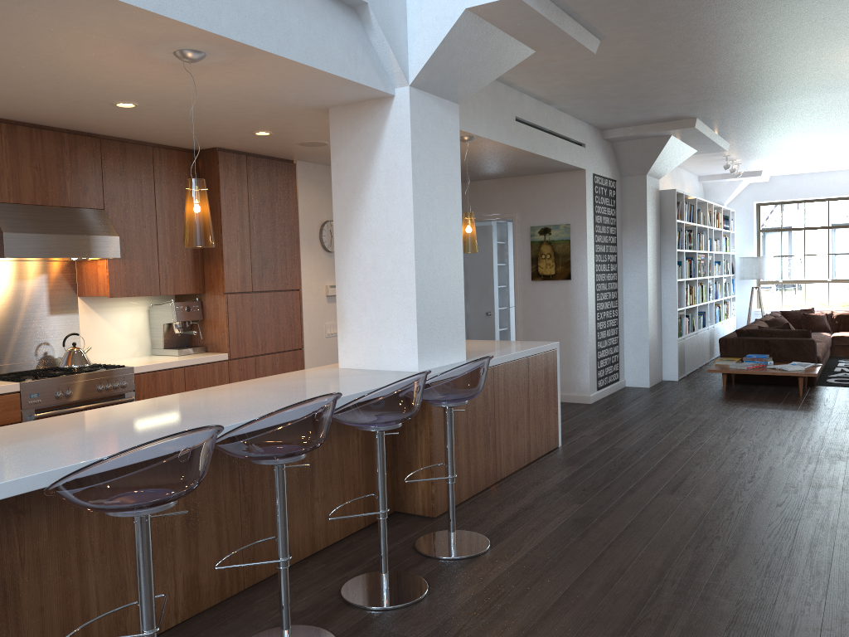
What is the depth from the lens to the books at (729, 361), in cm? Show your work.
Opposite edges: (714, 361), (741, 361)
Real span across the view ≈ 31.4 cm
Span in pixels = 741 - 714 = 27 px
Focal length ≈ 740 px
Distance = focal length * real span / span in pixels = 740 * 31.4 / 27 = 860.6 cm
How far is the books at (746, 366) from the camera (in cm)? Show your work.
Opposite edges: (730, 365), (765, 367)
Real span across the view ≈ 40.5 cm
Span in pixels = sqrt((765 - 730)^2 + (367 - 365)^2) = 35 px
Distance = focal length * real span / span in pixels = 740 * 40.5 / 35 = 856.3 cm
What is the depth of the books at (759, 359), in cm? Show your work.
Opposite edges: (742, 359), (772, 359)
Real span across the view ≈ 35.6 cm
Span in pixels = 772 - 742 = 30 px
Distance = focal length * real span / span in pixels = 740 * 35.6 / 30 = 878.1 cm
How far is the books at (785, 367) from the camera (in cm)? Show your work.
Opposite edges: (766, 366), (809, 366)
Real span across the view ≈ 47.9 cm
Span in pixels = 809 - 766 = 43 px
Distance = focal length * real span / span in pixels = 740 * 47.9 / 43 = 824.3 cm
